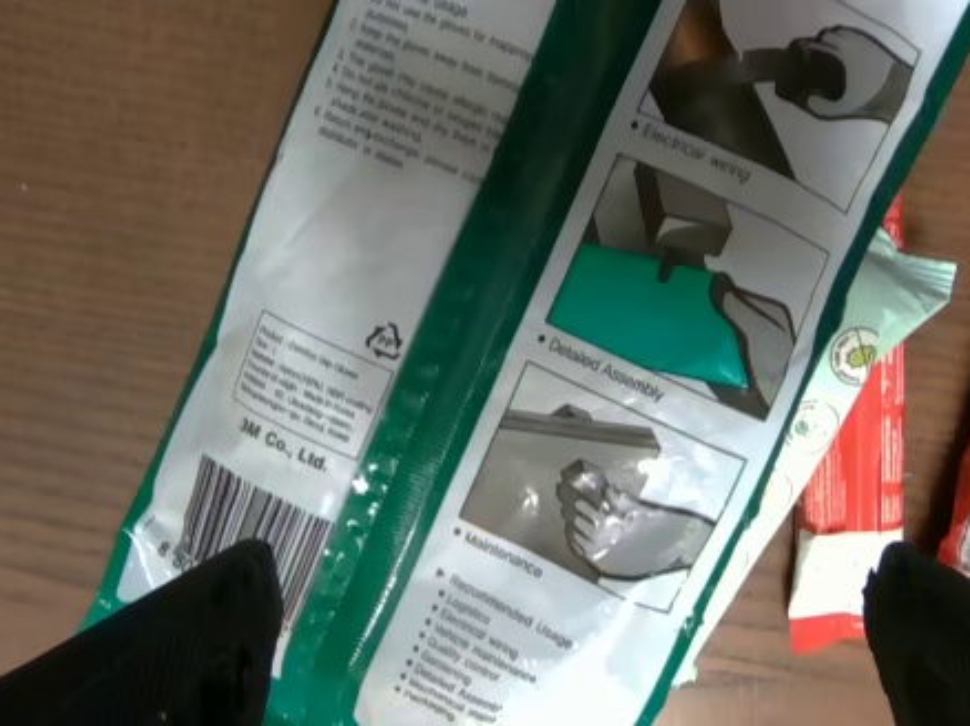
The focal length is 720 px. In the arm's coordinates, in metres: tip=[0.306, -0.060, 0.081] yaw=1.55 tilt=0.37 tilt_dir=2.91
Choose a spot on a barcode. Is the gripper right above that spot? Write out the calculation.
Barcode: pixel (235, 512)
Spot straight below the gripper: (541, 467)
Error right in the image: about -0.068 m
Error up in the image: about -0.014 m
Image right, in the arm's axes = (cos(yaw), sin(yaw)) = (cos(1.55), sin(1.55)) = (0.021, 1.000)
Image up, in the arm's axes = (-sin(yaw), cos(yaw)) = (-1.000, 0.021)
Move = error right * image right + error up * image up = -0.068 * (0.021, 1.000) + (-0.014) * (-1.000, 0.021) = (0.013, -0.068) m
Goal = tip + move = (0.306, -0.060) + (0.013, -0.068) = (0.319, -0.128) m
Length of the move = sqrt(0.013^2 + (-0.068)^2) = 0.069 m
Lined up (within 0.02 m)? 0.069 >= 0.02, so no
